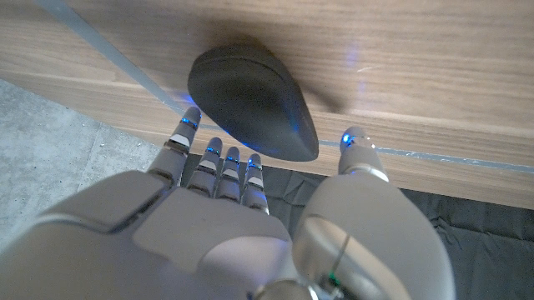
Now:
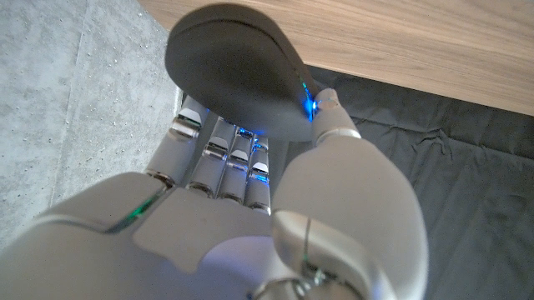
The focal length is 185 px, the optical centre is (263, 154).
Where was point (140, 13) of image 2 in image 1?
[139, 143]
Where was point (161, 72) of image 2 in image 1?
hidden
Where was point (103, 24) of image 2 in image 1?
[101, 167]
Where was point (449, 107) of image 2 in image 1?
[441, 195]
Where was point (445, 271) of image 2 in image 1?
out of view
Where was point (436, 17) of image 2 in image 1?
[406, 165]
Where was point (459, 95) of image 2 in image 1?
[448, 194]
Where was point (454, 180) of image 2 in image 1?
[471, 272]
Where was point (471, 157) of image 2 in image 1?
[480, 244]
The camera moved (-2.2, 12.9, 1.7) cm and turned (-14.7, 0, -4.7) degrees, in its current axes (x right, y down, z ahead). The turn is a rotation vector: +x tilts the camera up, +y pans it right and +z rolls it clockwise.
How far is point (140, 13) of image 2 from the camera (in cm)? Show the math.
Match in image 1: (139, 143)
Lens distortion: small, but non-square pixels can throw off triangulation
Estimated depth ≈ 42.1 cm
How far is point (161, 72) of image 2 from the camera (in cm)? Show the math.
Match in image 1: hidden, so can't triangulate
Estimated depth ≈ 52.6 cm
